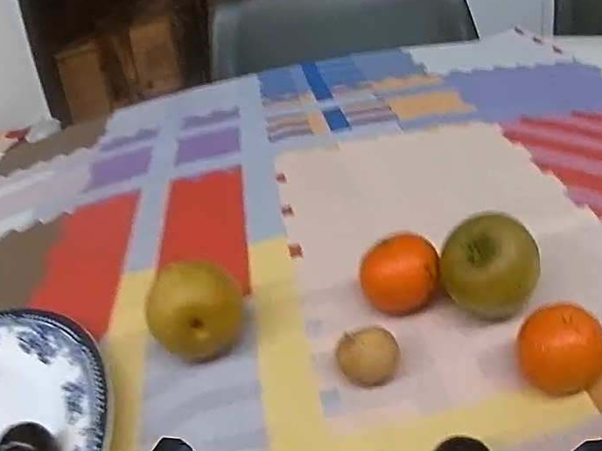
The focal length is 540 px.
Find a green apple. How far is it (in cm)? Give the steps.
Pixel: (490, 266)
Edges: (464, 309), (516, 219)
Apparent size = √((516 − 464)² + (309 − 219)²) = 104 px
Actual size ≈ 4.9 cm
Distance from the camera = focal length × actual size ÷ apparent size = 540 × 4.9 ÷ 104 = 25.4 cm
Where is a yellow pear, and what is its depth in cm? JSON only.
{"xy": [194, 309], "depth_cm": 23.5}
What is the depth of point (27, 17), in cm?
91.7
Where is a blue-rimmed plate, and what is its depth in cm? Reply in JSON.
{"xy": [74, 408], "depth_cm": 22.5}
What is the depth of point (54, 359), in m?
0.252
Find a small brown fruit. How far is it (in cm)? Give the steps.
Pixel: (367, 355)
Edges: (334, 357), (400, 357)
Apparent size = 400 − 334 = 66 px
Actual size ≈ 2.9 cm
Distance from the camera = focal length × actual size ÷ apparent size = 540 × 2.9 ÷ 66 = 23.7 cm
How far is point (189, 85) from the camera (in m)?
1.246
